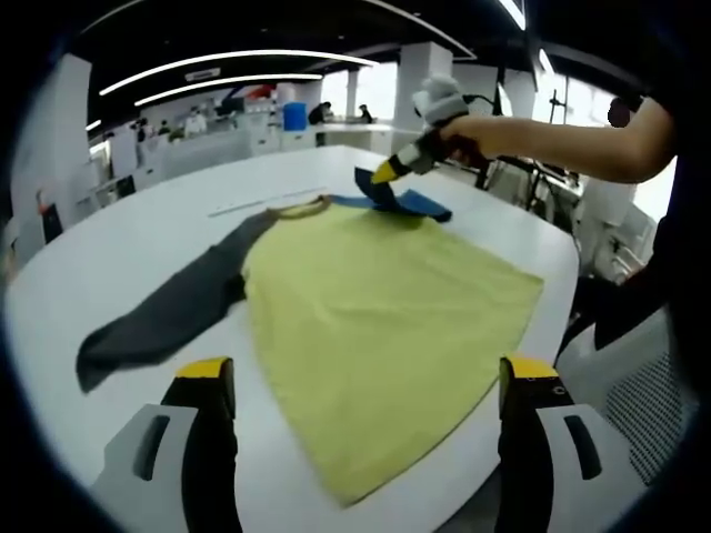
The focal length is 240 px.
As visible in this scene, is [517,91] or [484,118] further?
[517,91]

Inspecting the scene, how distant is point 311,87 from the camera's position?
4916 mm

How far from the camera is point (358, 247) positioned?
13.08 inches

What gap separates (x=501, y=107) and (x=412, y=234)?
644 mm

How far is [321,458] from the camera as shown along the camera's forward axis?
0.407 feet

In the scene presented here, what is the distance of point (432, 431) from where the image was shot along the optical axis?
14.6 cm

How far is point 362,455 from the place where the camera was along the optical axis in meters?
0.13

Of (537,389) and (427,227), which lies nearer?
(537,389)

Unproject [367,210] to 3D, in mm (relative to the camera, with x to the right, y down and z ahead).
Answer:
(3, -97, 430)

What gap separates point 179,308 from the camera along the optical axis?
0.21 m

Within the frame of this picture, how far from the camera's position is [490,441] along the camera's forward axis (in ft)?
0.44

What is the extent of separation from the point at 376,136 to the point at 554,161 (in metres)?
2.91

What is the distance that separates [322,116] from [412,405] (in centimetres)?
424.5

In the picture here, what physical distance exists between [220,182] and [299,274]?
0.54 m

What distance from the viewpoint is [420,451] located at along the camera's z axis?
0.13 m

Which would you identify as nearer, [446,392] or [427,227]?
[446,392]

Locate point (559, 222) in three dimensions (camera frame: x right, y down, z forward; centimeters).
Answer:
(176.4, -36.4, 158.6)

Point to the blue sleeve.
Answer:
[402,200]

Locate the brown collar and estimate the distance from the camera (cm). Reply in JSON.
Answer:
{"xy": [302, 208], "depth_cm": 42.5}
